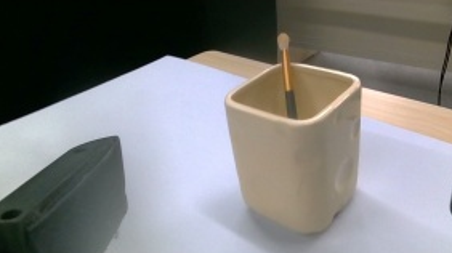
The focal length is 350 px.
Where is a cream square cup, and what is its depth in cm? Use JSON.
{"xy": [295, 154], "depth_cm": 22.6}
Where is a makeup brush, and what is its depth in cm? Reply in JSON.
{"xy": [282, 39], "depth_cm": 28.8}
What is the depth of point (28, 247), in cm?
5.6
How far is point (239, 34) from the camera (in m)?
1.366
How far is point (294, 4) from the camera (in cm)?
168.1
